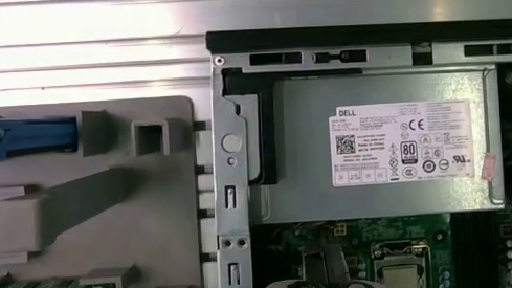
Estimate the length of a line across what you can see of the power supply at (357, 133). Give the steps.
Actual size ≈ 12.1 cm
Endpoints: (274, 138), (498, 126)
Size in the image = √((498 − 274)² + (138 − 126)²) = 224 px
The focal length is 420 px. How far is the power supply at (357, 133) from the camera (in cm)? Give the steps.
Depth = focal length × actual size / size in the image = 420 × 12.1 / 224 = 22.7 cm
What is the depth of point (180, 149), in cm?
36.2
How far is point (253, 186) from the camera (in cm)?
21.7
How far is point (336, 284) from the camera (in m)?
0.121
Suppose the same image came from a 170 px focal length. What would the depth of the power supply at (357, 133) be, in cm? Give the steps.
Depth = focal length × actual size / size in the image = 170 × 12.1 / 224 = 9.2 cm
